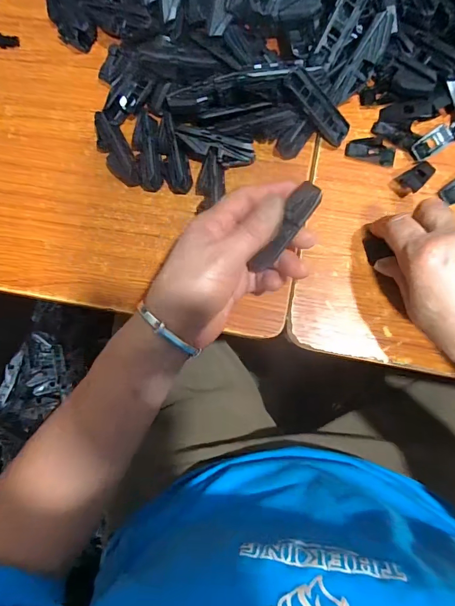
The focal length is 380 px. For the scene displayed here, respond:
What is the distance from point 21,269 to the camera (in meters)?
0.352

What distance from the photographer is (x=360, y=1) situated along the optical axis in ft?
1.004

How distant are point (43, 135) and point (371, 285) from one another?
342 mm

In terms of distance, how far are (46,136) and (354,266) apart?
1.049 feet

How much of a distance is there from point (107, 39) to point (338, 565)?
48.4cm

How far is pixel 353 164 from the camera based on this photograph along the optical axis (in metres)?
0.343

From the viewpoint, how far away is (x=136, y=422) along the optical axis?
0.274 m

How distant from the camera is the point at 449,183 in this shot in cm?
33.3

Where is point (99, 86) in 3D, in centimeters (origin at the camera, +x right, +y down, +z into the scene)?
(-12.8, -21.7, 38.4)

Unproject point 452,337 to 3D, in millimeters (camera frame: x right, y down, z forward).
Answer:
(141, 22, 241)

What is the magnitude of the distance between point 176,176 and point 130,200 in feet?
0.170

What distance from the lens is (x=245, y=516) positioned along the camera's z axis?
287 millimetres

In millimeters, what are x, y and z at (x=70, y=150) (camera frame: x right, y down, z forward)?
(-151, -147, 369)

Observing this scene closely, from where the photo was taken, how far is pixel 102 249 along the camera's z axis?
351 millimetres

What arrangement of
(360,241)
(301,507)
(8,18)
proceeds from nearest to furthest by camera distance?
(301,507)
(360,241)
(8,18)

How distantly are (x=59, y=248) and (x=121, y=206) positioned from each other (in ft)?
0.227

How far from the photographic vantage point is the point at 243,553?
0.229 meters

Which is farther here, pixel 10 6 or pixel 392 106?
pixel 10 6

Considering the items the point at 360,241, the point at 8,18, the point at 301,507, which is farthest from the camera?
the point at 8,18

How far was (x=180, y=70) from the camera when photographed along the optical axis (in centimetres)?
33.4

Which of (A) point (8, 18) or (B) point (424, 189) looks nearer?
(B) point (424, 189)

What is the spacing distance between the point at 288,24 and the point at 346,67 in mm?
69
